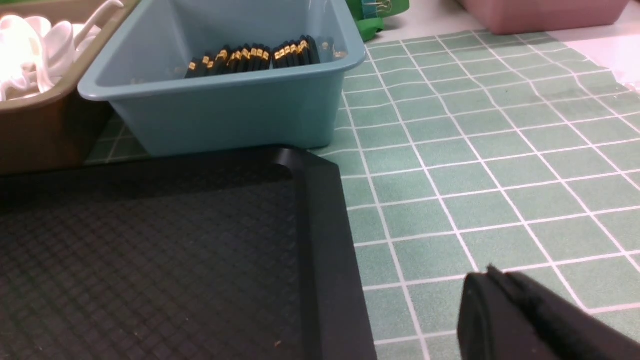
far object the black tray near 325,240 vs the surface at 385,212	the surface at 385,212
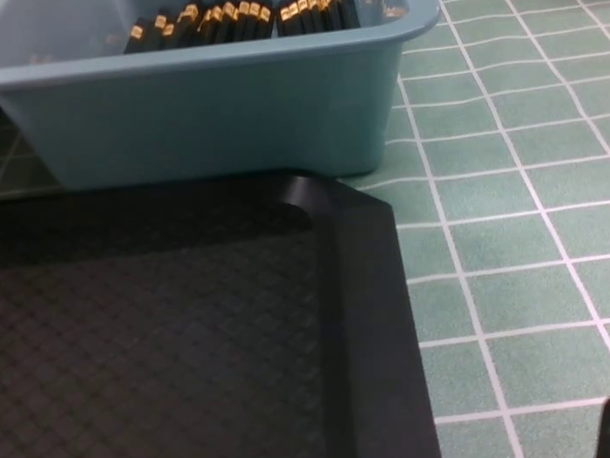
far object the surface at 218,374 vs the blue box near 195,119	the blue box near 195,119
